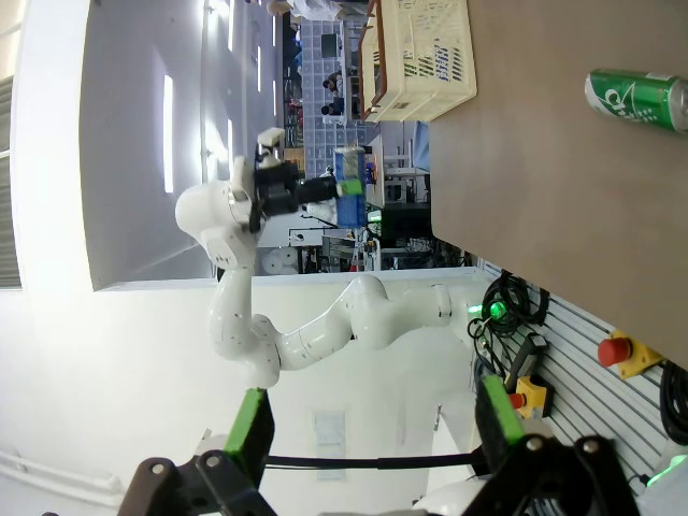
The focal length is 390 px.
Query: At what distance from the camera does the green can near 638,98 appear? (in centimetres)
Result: 27
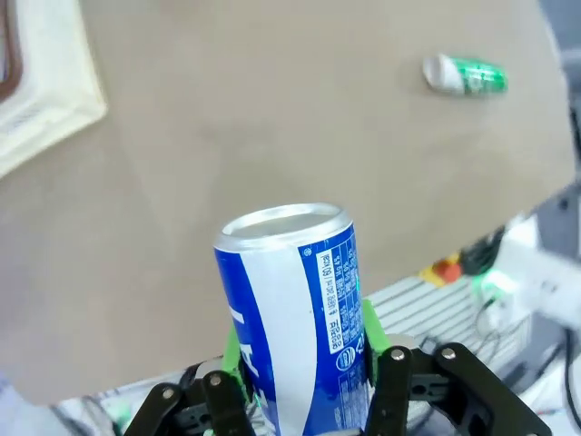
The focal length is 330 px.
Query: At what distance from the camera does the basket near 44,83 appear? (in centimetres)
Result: 30
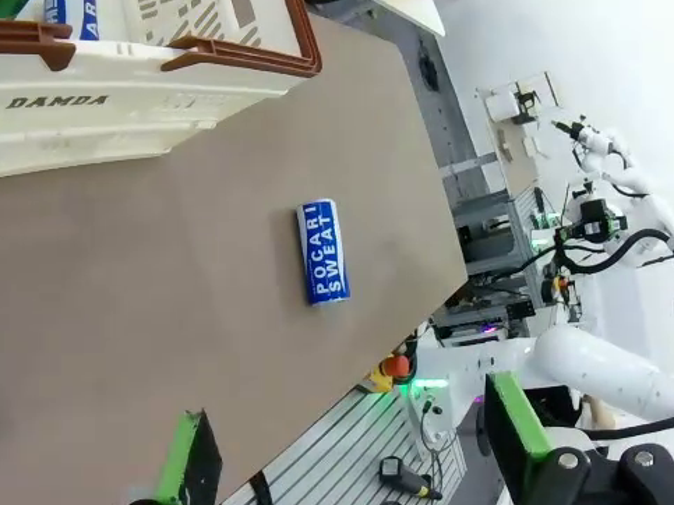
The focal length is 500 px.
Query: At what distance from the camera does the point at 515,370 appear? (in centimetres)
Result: 98
